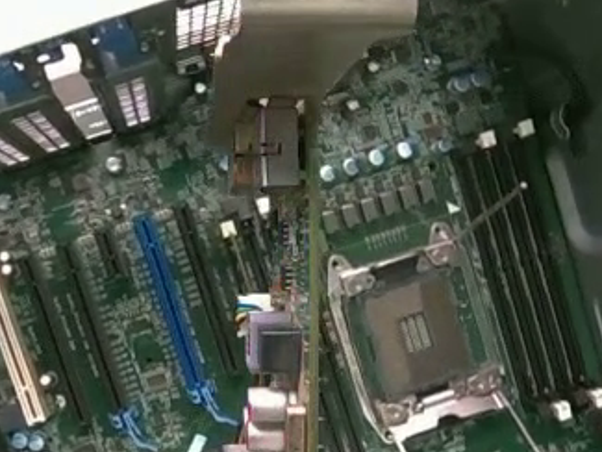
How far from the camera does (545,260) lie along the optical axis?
395 mm

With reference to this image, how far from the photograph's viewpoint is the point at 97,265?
36.0 centimetres

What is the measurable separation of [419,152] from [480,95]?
1.70 inches

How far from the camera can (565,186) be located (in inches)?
15.61

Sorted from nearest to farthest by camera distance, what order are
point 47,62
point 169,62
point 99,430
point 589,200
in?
point 47,62, point 169,62, point 99,430, point 589,200

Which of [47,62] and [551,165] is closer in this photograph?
[47,62]

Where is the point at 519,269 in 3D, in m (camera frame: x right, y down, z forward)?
(0.112, 0.024, 0.394)

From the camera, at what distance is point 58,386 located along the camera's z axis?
352mm

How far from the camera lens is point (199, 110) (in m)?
0.37

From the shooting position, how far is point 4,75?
24.4 centimetres

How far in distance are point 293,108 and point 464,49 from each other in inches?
11.33

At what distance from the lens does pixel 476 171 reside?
15.46 inches

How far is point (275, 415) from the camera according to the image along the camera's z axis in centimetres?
14.1

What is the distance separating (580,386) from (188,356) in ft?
0.67

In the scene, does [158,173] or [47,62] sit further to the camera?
[158,173]

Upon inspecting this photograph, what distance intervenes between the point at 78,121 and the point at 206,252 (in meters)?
0.09

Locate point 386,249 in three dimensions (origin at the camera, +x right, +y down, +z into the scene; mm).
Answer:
(43, 13, 385)
